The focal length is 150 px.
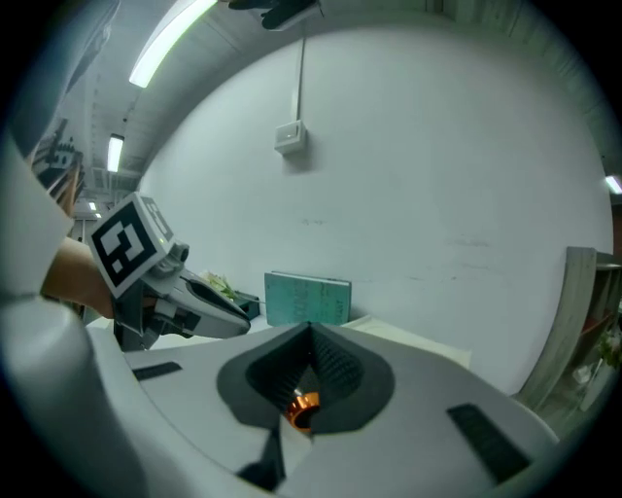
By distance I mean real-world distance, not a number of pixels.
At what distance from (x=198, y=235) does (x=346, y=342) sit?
2.697 ft

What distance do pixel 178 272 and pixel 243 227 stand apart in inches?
15.61

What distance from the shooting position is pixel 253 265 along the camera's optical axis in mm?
495

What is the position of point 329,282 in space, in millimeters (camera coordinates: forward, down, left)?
(334, 78, -42)

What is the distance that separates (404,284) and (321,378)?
1.087ft

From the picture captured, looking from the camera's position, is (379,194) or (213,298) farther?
(379,194)

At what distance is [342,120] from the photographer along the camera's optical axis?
13.87 inches

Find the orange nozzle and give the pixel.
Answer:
[303, 408]

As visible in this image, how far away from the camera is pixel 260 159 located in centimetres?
46.3

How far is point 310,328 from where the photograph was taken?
9.9cm

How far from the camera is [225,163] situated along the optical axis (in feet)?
1.77

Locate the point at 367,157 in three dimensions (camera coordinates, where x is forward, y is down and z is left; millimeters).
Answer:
(339, -245, -149)

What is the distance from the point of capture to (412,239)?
1.033 feet

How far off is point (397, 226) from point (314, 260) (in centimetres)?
23.6

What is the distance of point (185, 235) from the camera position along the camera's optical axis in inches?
27.50

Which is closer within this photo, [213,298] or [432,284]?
[213,298]

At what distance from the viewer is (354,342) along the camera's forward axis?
7.4cm

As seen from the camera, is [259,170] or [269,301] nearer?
[269,301]
